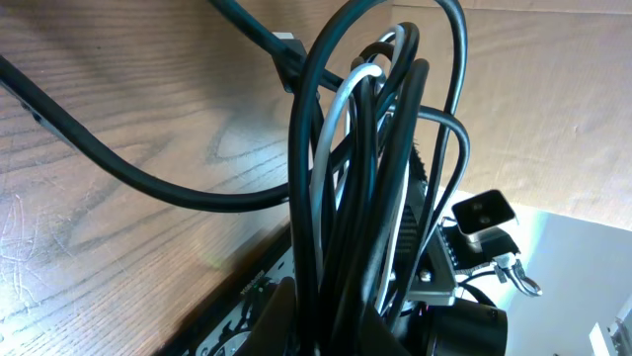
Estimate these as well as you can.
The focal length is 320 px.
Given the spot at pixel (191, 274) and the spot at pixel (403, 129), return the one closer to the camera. The spot at pixel (403, 129).
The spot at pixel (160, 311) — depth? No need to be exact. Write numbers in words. Twenty-nine centimetres.
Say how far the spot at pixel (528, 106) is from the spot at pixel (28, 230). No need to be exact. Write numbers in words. Eighty-two centimetres.
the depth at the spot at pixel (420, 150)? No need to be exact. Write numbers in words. Eighty centimetres.
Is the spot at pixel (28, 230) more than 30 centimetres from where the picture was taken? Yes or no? No.
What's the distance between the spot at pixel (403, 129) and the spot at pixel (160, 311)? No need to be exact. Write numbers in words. Thirty centimetres.
